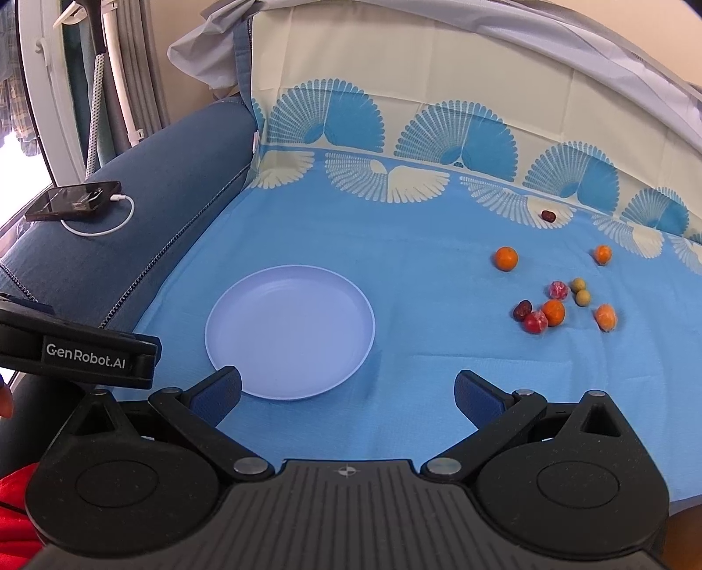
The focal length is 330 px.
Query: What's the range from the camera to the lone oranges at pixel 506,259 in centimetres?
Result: 47.1
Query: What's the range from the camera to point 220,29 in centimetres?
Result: 53.9
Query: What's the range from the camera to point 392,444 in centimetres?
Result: 29.9
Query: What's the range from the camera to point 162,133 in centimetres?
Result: 50.9
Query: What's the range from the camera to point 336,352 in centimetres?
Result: 37.2
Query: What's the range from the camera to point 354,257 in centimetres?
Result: 50.4
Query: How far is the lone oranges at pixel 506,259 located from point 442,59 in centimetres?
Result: 44.1
